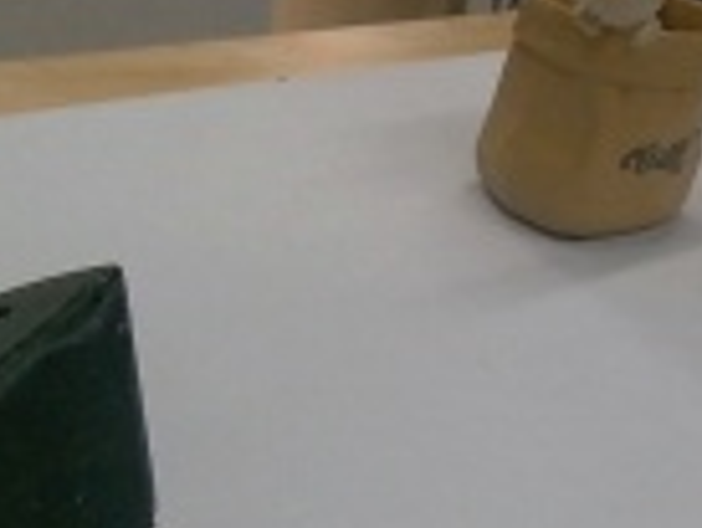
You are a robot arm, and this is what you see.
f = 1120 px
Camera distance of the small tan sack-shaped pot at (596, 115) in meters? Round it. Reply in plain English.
The camera is 0.37 m from the small tan sack-shaped pot at (596, 115).
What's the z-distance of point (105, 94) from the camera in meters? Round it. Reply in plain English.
That's 0.50 m.
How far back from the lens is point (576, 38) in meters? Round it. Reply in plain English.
Maybe 0.36 m.
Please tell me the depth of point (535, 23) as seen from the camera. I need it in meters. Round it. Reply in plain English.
Roughly 0.38 m.
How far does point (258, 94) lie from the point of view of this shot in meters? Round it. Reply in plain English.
It's about 0.48 m away.
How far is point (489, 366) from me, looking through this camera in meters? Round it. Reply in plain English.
The depth is 0.32 m.
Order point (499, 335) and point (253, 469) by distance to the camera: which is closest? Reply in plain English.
Point (253, 469) sits closer.
